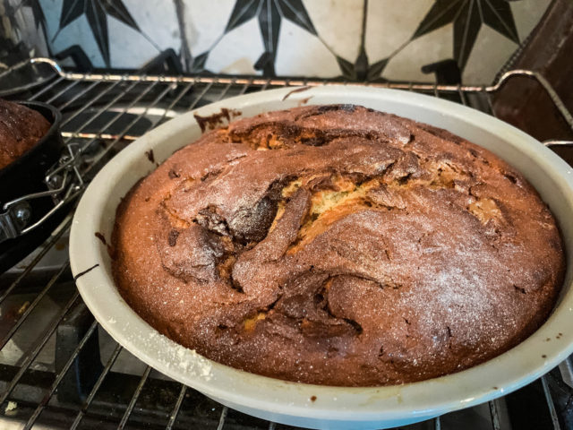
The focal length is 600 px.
Q1. How long does the cracked cake crust near <337, 248> measure from end to end?
A1. 8.5 in

Q2. Guess how far the cracked cake crust near <337, 248> is from the lens.
A2. 11.0 in

